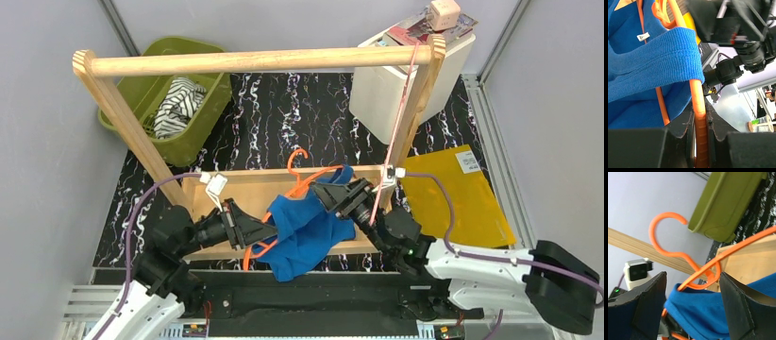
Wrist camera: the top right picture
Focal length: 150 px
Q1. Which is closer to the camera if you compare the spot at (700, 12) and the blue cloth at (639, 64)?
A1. blue cloth at (639, 64)

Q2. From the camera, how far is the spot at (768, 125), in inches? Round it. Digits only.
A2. 29

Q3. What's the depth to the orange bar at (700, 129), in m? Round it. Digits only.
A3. 0.10

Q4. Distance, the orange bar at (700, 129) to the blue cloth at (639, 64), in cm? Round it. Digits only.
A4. 9

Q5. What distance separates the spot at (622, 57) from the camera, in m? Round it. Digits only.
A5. 0.17

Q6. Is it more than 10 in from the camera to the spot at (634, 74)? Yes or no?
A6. no

